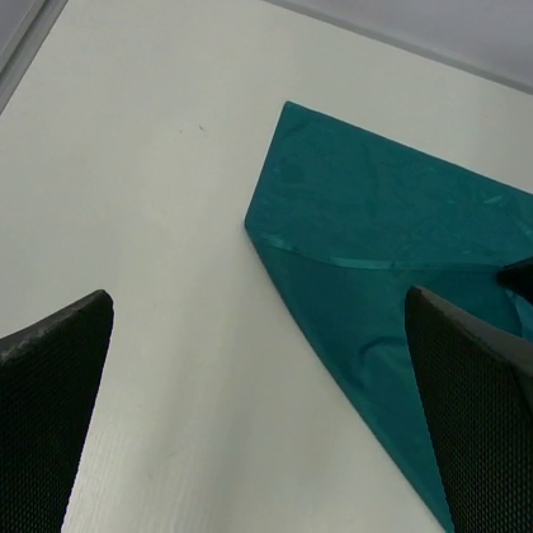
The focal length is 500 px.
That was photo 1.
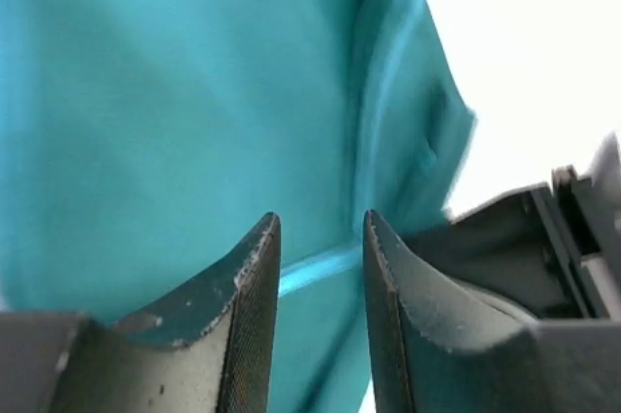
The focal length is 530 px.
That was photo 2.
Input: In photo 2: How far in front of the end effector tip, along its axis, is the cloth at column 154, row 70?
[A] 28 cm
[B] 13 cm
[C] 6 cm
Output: C
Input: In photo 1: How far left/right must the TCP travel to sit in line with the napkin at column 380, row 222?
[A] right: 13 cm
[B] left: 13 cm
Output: A
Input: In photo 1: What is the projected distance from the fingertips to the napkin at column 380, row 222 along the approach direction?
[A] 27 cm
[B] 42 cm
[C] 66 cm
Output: A
